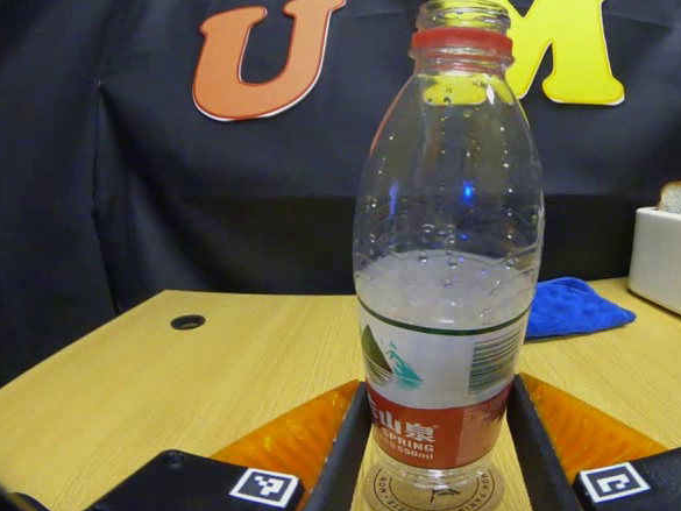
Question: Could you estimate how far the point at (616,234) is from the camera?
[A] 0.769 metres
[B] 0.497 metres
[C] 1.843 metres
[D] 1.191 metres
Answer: [B] 0.497 metres

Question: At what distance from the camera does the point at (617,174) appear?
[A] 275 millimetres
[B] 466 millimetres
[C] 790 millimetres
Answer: [B] 466 millimetres

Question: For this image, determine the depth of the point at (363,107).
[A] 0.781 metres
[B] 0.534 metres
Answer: [B] 0.534 metres

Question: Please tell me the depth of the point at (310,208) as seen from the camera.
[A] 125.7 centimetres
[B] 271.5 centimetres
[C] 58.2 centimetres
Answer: [C] 58.2 centimetres

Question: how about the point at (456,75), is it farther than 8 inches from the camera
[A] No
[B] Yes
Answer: [A] No

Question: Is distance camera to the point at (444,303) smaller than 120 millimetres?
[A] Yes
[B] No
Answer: [A] Yes

